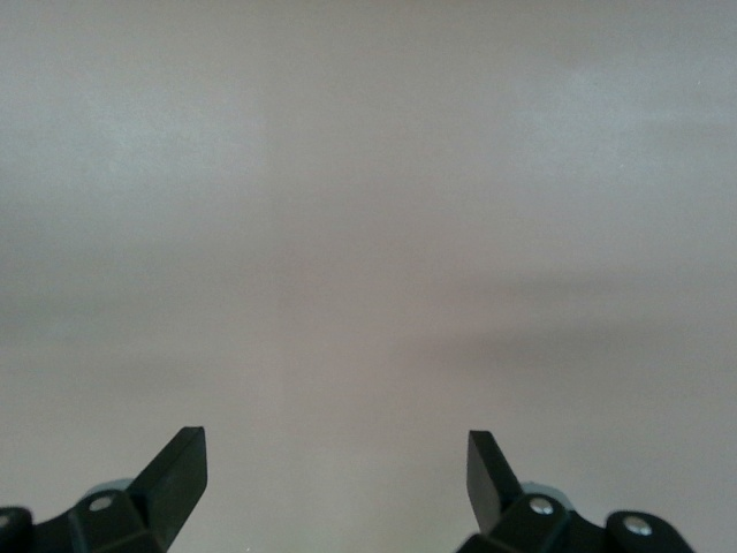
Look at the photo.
1. What depth would a depth sensor at the camera report for pixel (204, 39)? Give it in cm. Tell me briefly.
About 49.0 centimeters.
2. How far does the camera sit from pixel (379, 476)? Give it in cm. Answer in a sentence.
It's 59.0 centimeters away.
3. Are the camera and pixel (511, 144) more than 30 centimeters apart? Yes or no?
yes
4. Can you estimate how far pixel (686, 430) is from pixel (511, 144)? Give it in cm. Tell me briefly.
Around 45.1 centimeters, point to point.
5. At what distance from the camera does pixel (302, 438) appear? Give it in cm. Tell me briefly.
About 57.6 centimeters from the camera.
6. Compute the norm of the vector from pixel (451, 453) to pixel (379, 476). Give it in cm. Tell me briefly.
Roughly 10.1 centimeters in a straight line.
